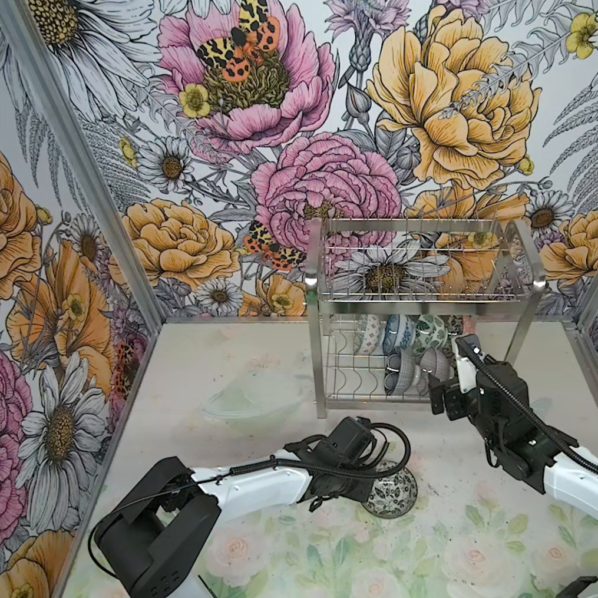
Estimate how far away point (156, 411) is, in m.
1.037
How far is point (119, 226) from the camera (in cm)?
101.7
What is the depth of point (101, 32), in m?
0.758
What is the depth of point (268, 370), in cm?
112.8
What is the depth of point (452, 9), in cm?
74.8
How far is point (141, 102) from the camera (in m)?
0.840
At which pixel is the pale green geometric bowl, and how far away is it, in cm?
(369, 323), 104.0 cm
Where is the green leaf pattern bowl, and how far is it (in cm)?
(433, 332), 104.3 cm
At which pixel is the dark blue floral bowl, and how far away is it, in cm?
(392, 361), 106.1 cm
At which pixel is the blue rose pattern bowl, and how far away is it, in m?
(390, 324), 1.144 m
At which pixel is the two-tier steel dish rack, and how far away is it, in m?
(392, 296), 1.221 m
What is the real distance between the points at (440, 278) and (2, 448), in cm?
98.1
